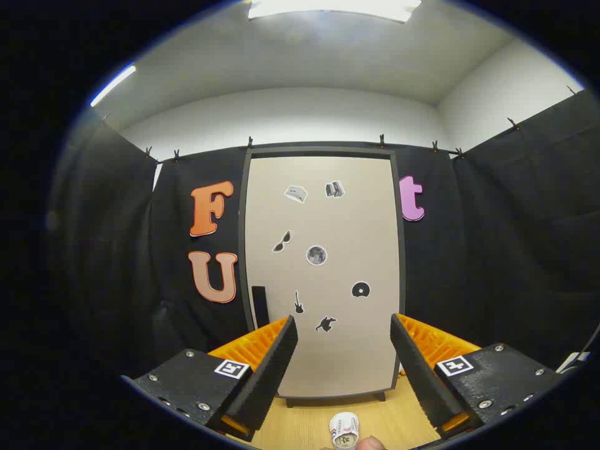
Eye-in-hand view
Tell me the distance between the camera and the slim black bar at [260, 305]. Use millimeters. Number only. 395
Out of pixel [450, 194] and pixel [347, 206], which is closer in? pixel [347, 206]
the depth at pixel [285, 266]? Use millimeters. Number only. 427
